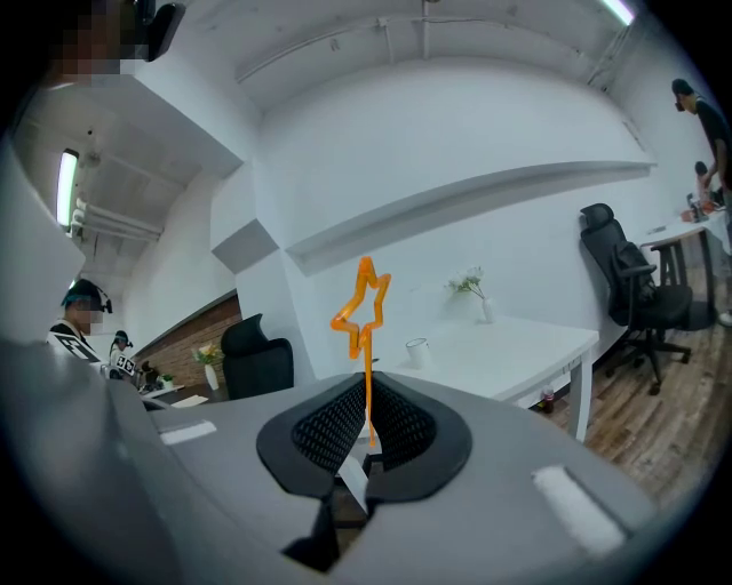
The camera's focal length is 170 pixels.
What's the distance between the surface at <463, 353> and the surface at <331, 343>?
Answer:
Approximately 707 millimetres
Give me the range from the camera to the surface at <291, 231>.
Answer:
Approximately 900 millimetres
Depth reading at the surface at <364, 187>?
Answer:
Approximately 835 millimetres
What's the camera's distance to the surface at <454, 341>?
Answer:
Approximately 704 millimetres
In this picture, how far from the camera is the surface at <378, 264>?
Answer:
Approximately 957 millimetres
